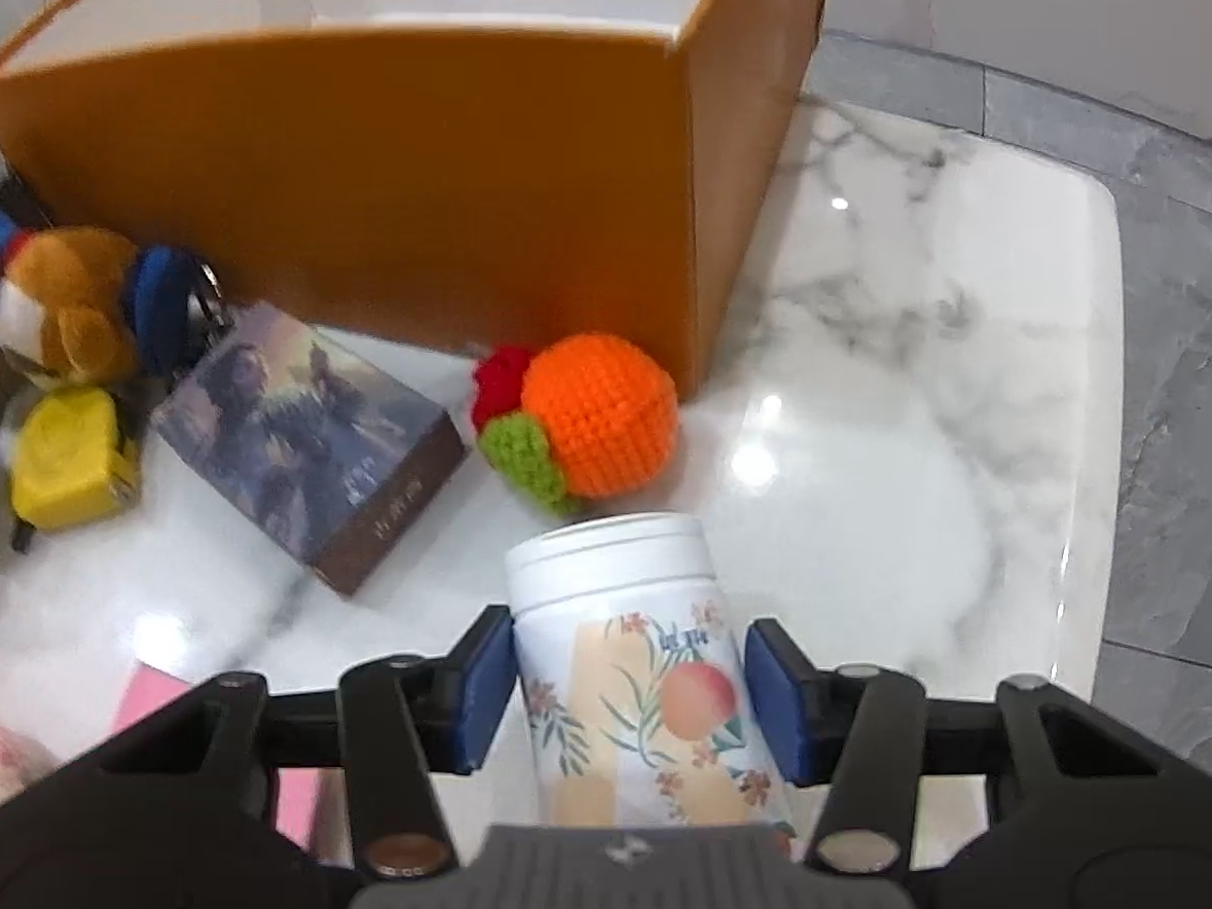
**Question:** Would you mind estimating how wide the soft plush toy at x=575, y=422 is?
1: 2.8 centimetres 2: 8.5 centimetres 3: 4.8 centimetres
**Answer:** 3

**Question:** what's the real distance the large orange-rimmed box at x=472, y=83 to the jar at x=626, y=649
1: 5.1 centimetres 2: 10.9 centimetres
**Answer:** 2

